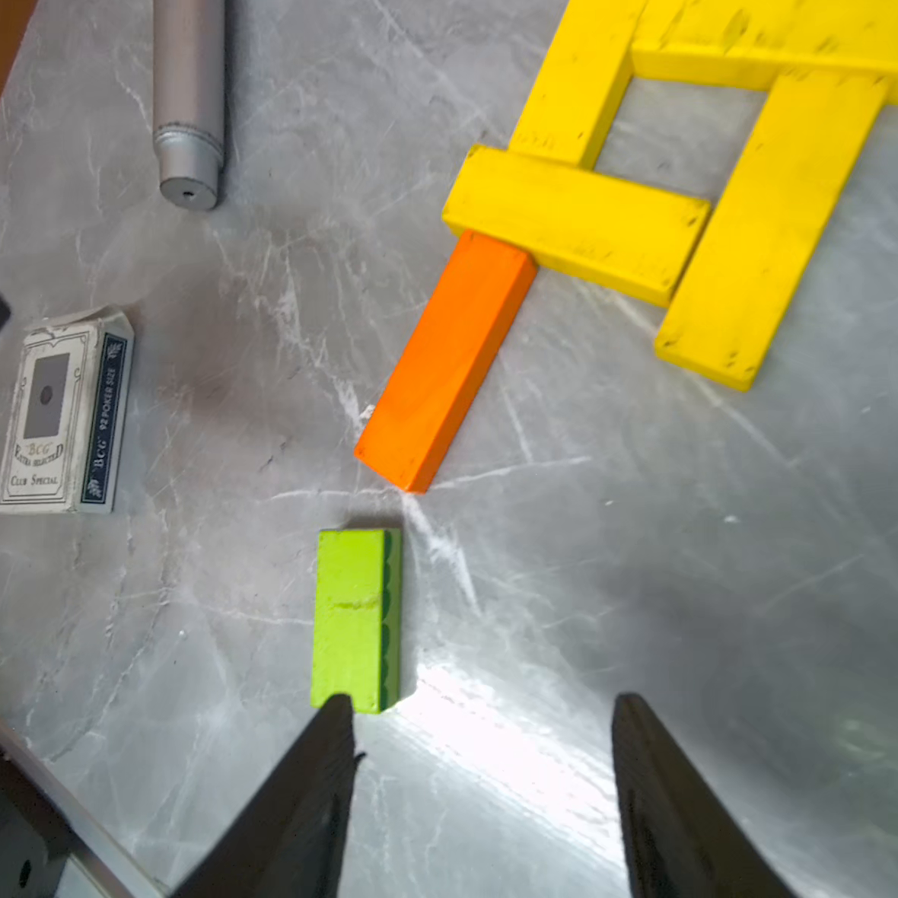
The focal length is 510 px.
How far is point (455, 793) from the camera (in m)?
0.17
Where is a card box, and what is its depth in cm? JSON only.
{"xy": [62, 415], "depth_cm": 25.7}
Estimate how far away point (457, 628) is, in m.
0.18
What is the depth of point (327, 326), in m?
0.23
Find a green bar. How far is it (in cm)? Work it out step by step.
Position in the image: (351, 619)
Edges: (314, 619), (401, 621)
Size in the image = √((401 - 314)² + (621 - 619)²) = 87 px
True size ≈ 3.2 cm
Depth = focal length × true size / size in the image = 510 × 3.2 / 87 = 18.8 cm
